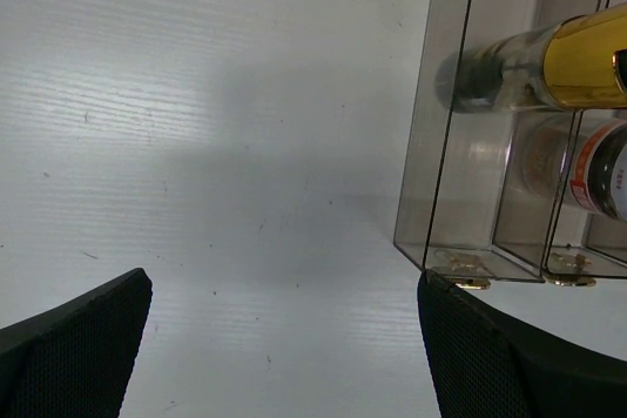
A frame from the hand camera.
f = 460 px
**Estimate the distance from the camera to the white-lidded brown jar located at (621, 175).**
About 250 mm.

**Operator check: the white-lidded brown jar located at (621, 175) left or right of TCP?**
Right.

